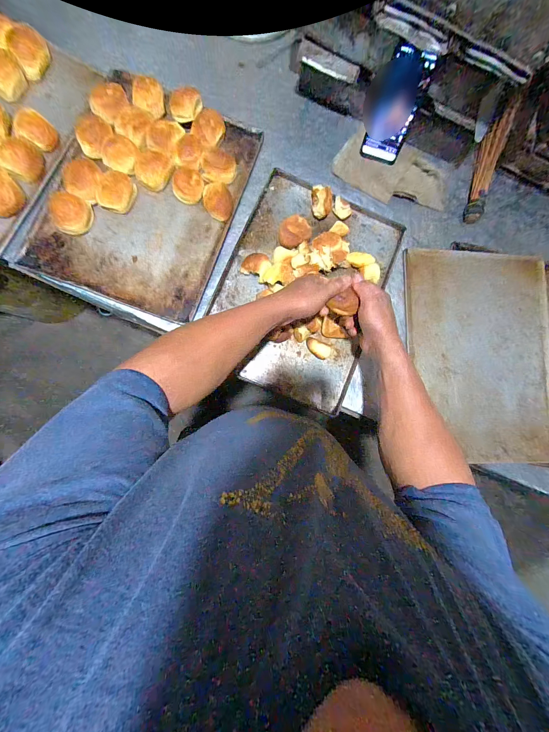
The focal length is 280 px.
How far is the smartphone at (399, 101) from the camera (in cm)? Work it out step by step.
Edge pixels: (415, 46), (365, 158)
Real size across the view ≈ 23.3 cm
Size in pixels = √((415 - 365)² + (158 - 46)²) = 123 px
Distance from the camera = focal length · real size / size in pixels = 280 · 23.3 / 123 = 53.0 cm
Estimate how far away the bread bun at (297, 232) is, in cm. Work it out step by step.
Edge pixels: (294, 214), (294, 248)
Real size across the view ≈ 6.9 cm
Size in pixels = 248 - 214 = 34 px
Distance from the camera = focal length · real size / size in pixels = 280 · 6.9 / 34 = 56.8 cm
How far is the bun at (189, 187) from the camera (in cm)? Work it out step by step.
Edge pixels: (187, 167), (187, 204)
Real size across the view ≈ 7.5 cm
Size in pixels = 204 - 167 = 37 px
Distance from the camera = focal length · real size / size in pixels = 280 · 7.5 / 37 = 56.8 cm
